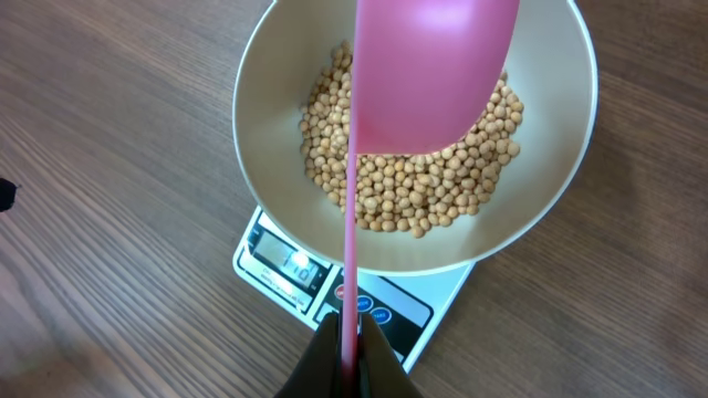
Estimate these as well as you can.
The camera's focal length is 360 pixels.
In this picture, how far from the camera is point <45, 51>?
0.371 metres
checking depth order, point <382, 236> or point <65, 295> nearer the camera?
Point <382, 236>
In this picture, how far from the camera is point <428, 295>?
0.230 metres
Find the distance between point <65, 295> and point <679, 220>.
0.490 metres
